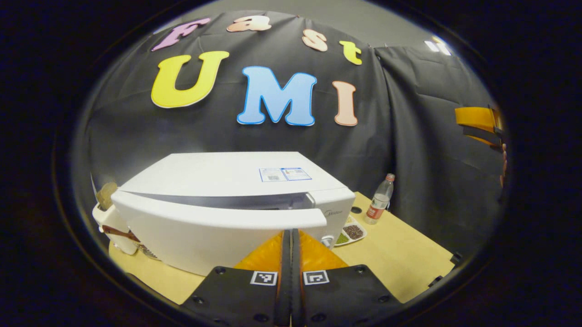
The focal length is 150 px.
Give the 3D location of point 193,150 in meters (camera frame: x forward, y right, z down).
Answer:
(0.491, -0.395, -0.060)

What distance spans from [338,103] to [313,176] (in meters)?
0.651

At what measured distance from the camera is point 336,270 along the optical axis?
0.202 ft

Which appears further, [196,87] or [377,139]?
[377,139]

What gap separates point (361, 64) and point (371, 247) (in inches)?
49.03

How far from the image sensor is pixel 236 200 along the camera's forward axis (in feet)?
0.620

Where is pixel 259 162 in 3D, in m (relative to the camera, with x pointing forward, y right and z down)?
(0.348, -0.076, -0.004)

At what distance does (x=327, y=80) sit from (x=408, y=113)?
616mm

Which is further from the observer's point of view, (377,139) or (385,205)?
(377,139)

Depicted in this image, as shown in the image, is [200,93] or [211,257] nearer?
[211,257]

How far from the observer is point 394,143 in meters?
0.802

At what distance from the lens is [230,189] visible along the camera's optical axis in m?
0.202

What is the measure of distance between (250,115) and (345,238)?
64.5cm

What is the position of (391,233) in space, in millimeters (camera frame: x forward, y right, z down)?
(410, 398, 311)

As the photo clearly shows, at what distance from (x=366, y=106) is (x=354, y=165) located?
46.5 cm

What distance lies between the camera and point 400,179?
0.748 metres

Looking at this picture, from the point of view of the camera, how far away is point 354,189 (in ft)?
2.845

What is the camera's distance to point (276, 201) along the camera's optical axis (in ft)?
0.687

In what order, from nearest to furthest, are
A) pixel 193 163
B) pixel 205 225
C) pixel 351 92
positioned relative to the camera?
pixel 205 225 < pixel 193 163 < pixel 351 92

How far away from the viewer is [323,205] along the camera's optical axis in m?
0.200

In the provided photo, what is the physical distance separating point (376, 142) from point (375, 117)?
7.94 inches

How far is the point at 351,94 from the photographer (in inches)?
29.68

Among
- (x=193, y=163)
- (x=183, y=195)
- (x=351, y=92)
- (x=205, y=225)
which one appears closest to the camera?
(x=205, y=225)
